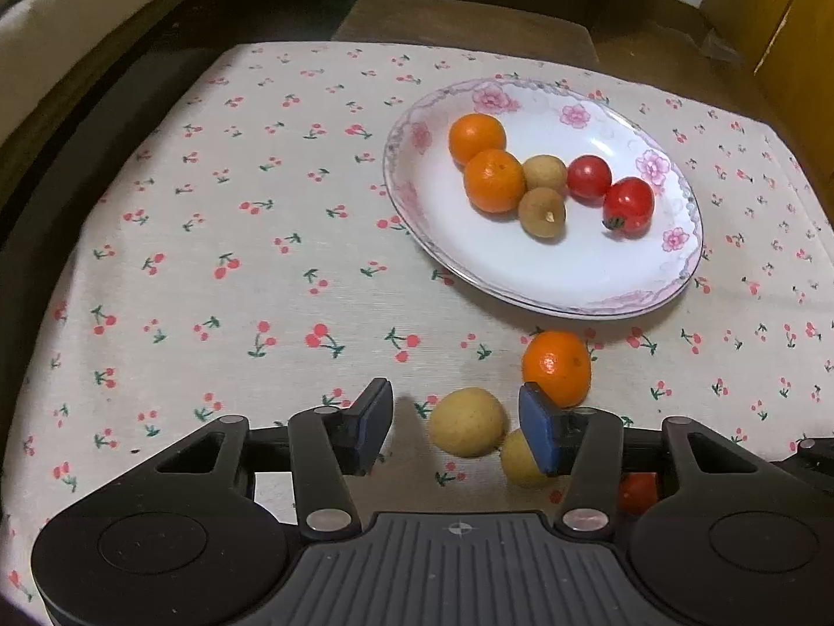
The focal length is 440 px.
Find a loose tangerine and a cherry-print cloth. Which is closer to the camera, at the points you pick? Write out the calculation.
Loose tangerine: pixel (557, 363), depth ≈ 18.0 cm
Cherry-print cloth: pixel (227, 246), depth ≈ 21.0 cm
Comparison: 18.0 < 21.0
Closer to the camera: loose tangerine
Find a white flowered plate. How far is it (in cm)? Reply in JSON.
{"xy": [584, 281], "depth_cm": 22.6}
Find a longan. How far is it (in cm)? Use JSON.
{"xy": [467, 421], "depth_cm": 16.4}
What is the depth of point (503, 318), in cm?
21.3
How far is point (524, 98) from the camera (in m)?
0.28
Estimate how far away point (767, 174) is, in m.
0.32
